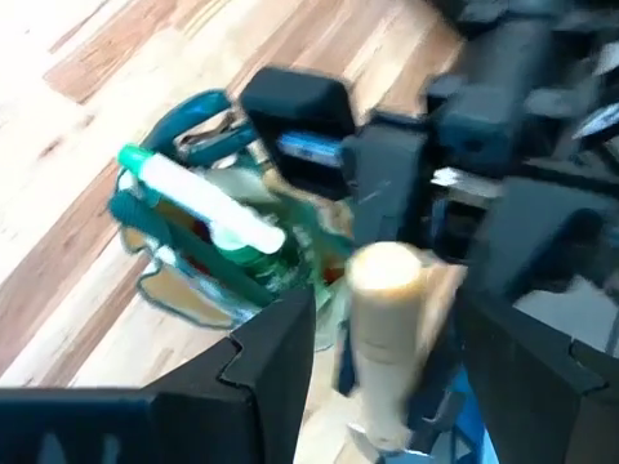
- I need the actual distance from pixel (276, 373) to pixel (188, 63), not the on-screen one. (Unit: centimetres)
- Approx. 42.1 centimetres
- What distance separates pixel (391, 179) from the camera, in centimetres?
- Approx. 13.1 centimetres
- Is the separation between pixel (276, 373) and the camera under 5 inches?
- Yep
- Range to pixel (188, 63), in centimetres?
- Approx. 42.8 centimetres
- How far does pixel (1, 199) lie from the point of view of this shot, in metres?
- Approx. 0.364 metres
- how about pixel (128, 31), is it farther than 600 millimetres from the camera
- Nope
